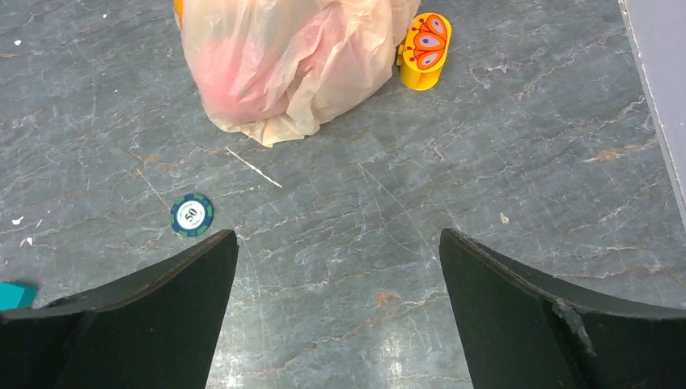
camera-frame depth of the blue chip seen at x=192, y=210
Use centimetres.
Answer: ~31.9 cm
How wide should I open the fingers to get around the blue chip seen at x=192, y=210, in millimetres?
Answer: ~40 mm
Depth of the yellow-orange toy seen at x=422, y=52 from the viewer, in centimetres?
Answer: ~31.2 cm
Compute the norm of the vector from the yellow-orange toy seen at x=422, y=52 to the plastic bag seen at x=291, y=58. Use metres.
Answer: ~0.123 m
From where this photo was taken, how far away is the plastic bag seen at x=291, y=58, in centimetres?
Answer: ~26.4 cm
